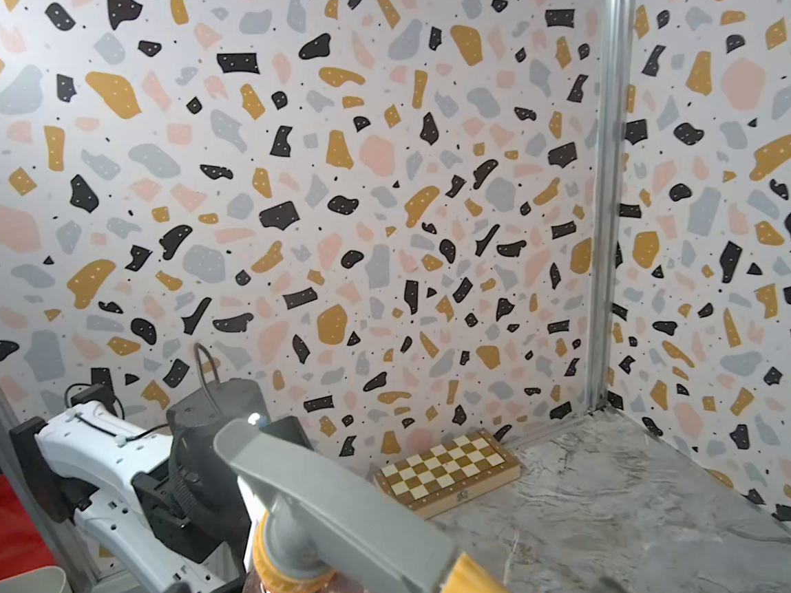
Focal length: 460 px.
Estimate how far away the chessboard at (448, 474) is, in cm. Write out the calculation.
Real size ~ 11.5 cm
Edges: (436, 446), (461, 502)
Size in pixels = sqrt((461 - 436)**2 + (502 - 446)**2) = 61 px
Depth = focal length * real size / size in pixels = 460 * 11.5 / 61 = 86.7 cm
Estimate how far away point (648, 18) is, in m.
0.712
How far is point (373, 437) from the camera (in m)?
0.882
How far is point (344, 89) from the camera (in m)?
0.674
